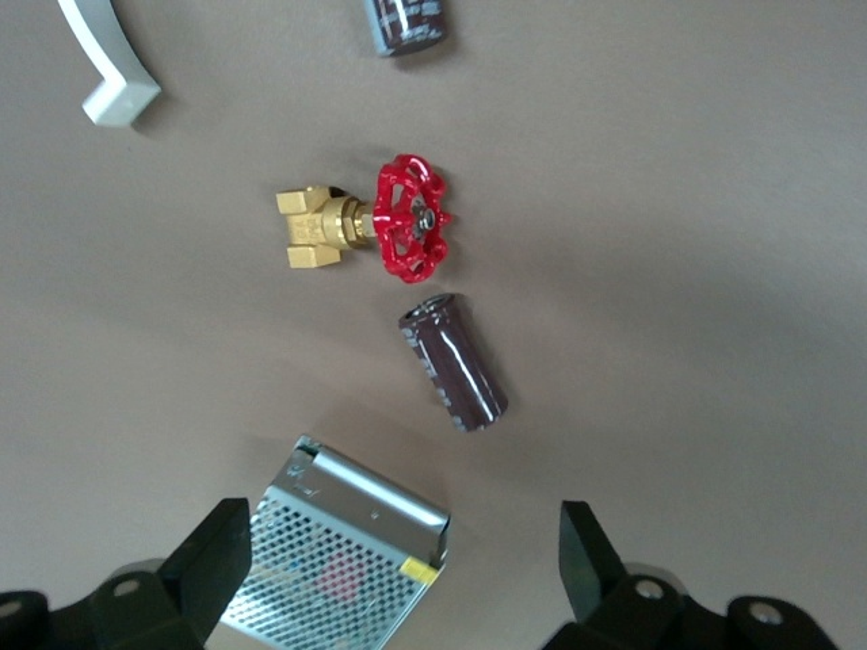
width of the dark brown cylindrical capacitor at (435, 325) (inches) = 1
distance between the red-handled brass valve at (329, 222) and the white half-round clamp at (128, 88) (inches) = 4
the white half-round clamp distance to camera (inches) = 9
